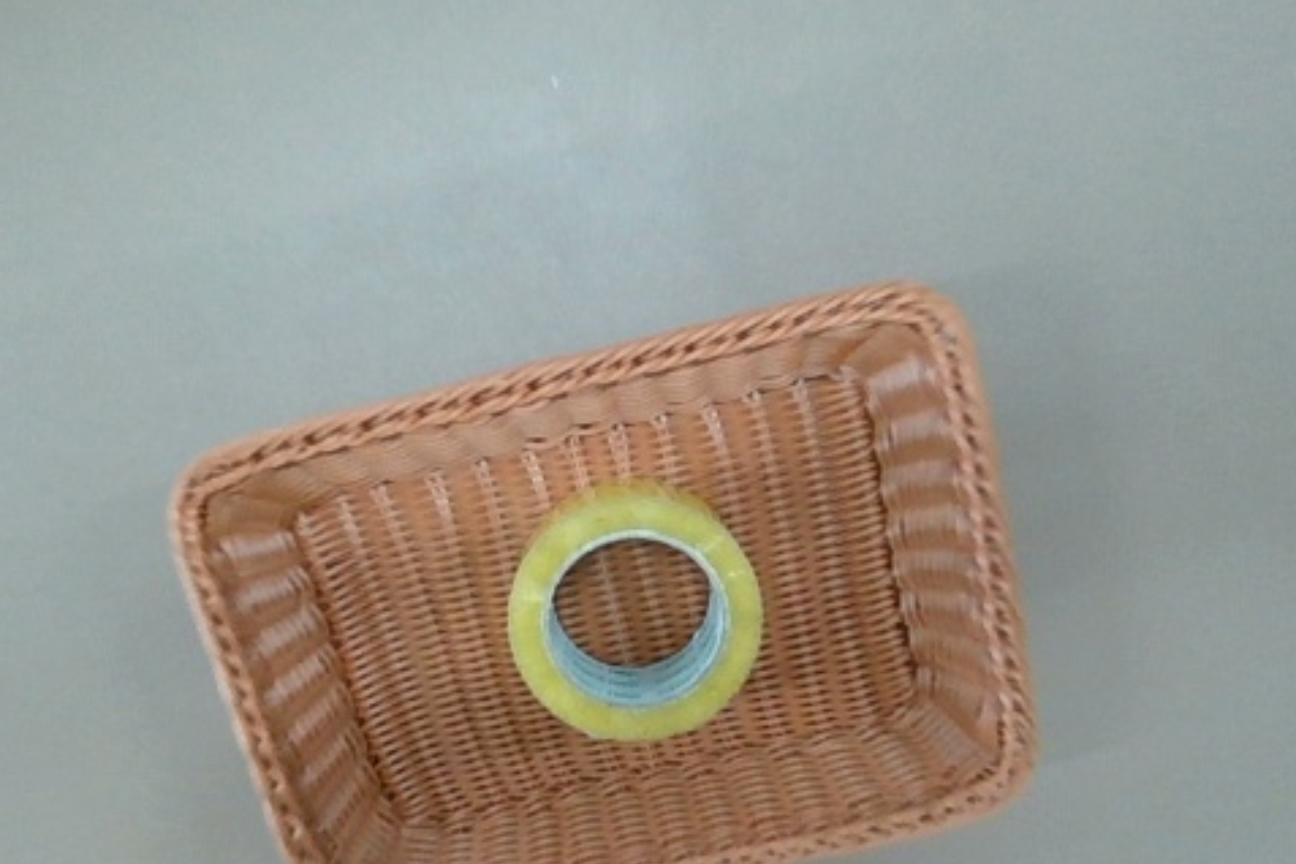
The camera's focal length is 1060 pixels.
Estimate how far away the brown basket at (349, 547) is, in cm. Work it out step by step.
Real size ≈ 34.5 cm
Edges: (233, 716), (1005, 533)
Size in pixels = √((1005 - 233)² + (716 - 533)²) = 793 px
Depth = focal length · real size / size in pixels = 1060 · 34.5 / 793 = 46.1 cm
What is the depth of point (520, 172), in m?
0.47
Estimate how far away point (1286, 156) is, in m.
0.47
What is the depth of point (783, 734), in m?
0.53
